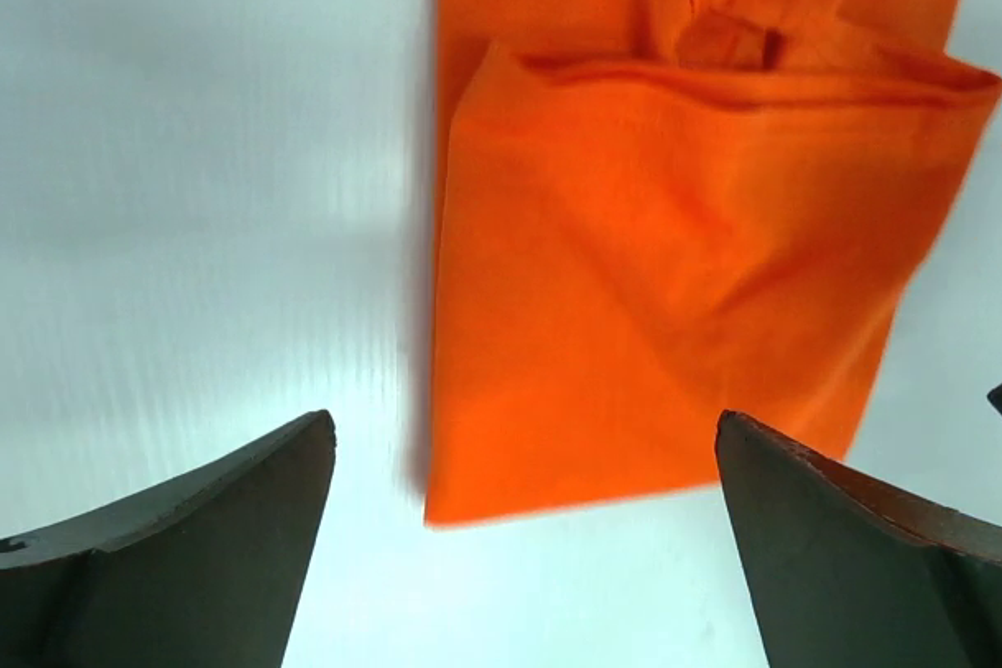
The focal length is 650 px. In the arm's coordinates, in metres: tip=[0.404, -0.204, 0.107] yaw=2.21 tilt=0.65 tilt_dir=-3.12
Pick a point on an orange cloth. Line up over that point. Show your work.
Orange cloth: at (708, 145)
Where the gripper would land: (417, 311)
Error right in the picture ≈ 0.106 m
Error up in the picture ≈ 0.056 m
Picture right, in the arm's axes = (cos(yaw), sin(yaw)) = (cos(2.21), sin(2.21)) = (-0.597, 0.803)
Picture up, in the arm's axes = (-sin(yaw), cos(yaw)) = (-0.803, -0.597)
Move = error right × picture right + error up × picture up = 0.106 × (-0.597, 0.803) + 0.056 × (-0.803, -0.597) = (-0.108, 0.052) m
Target = tip + move = (0.404, -0.204) + (-0.108, 0.052) = (0.296, -0.152) m
Distance to move = √((-0.108)² + 0.052²) = 0.120 m
Lined up already (within 0.02 m)? 0.120 ≥ 0.02, so no
